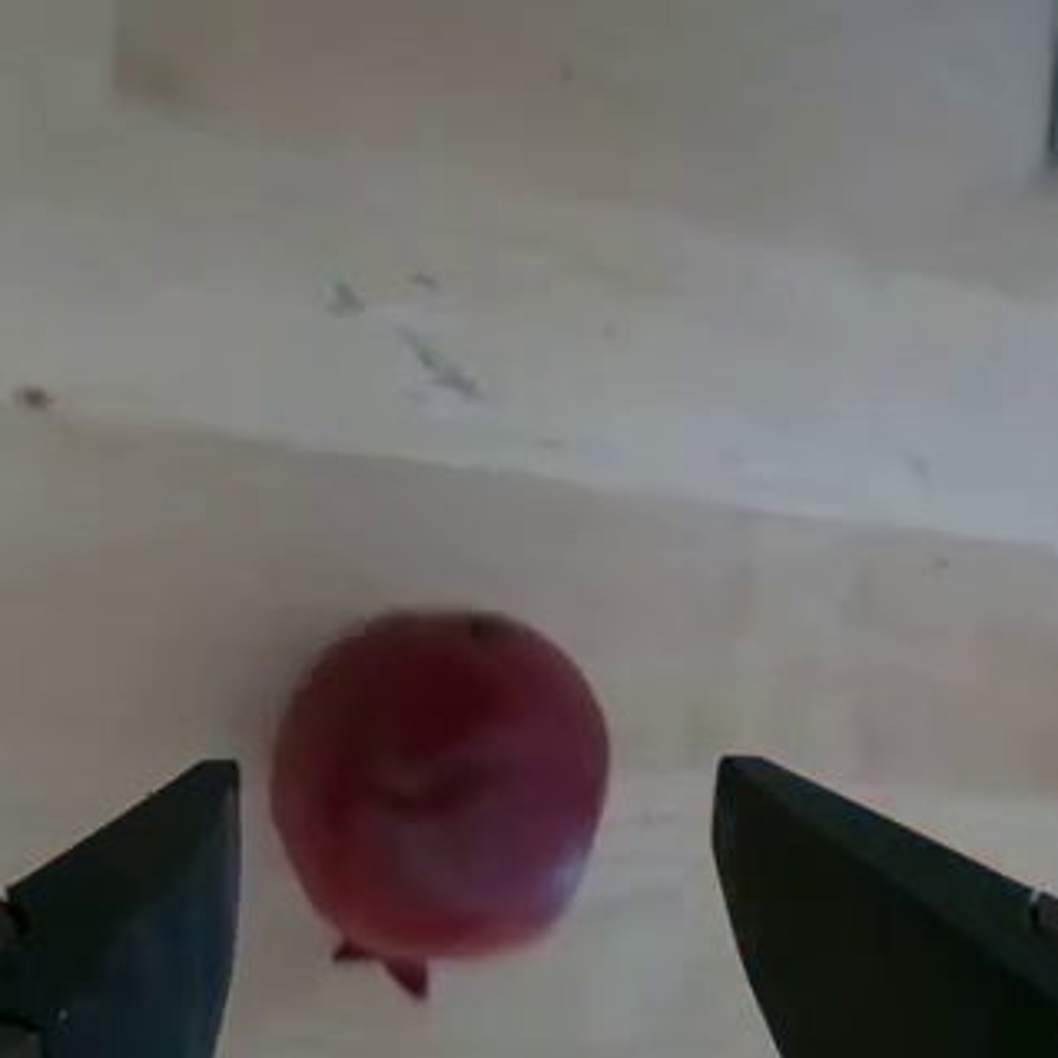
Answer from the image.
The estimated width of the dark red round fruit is 0.045 m.
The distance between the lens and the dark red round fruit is 0.133 m.
